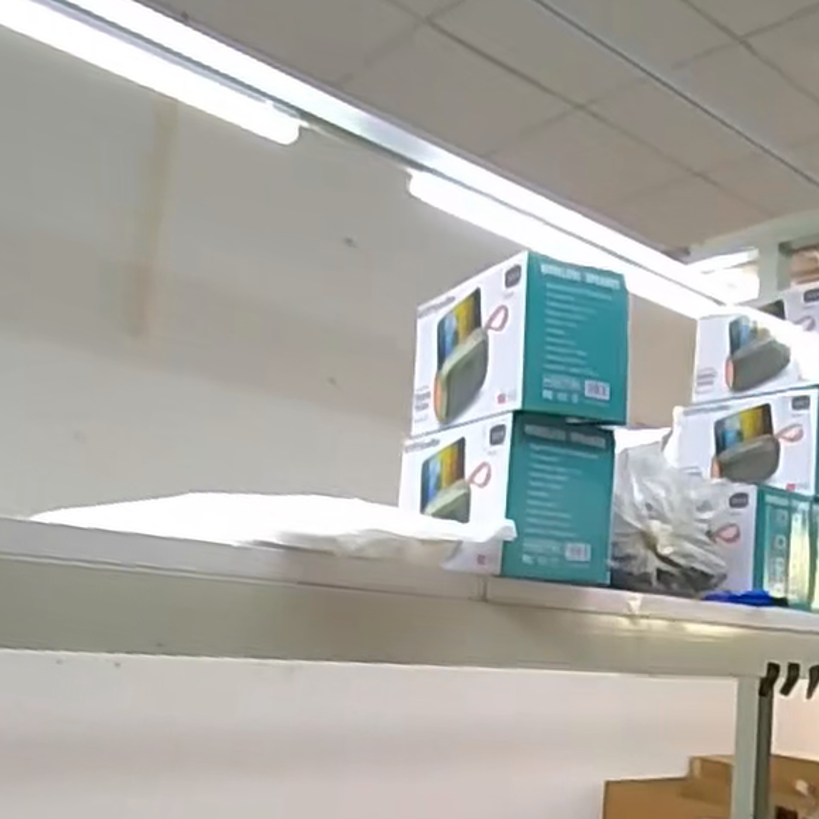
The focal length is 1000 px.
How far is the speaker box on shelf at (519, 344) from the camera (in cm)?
71.6
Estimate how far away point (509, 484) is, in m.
0.66
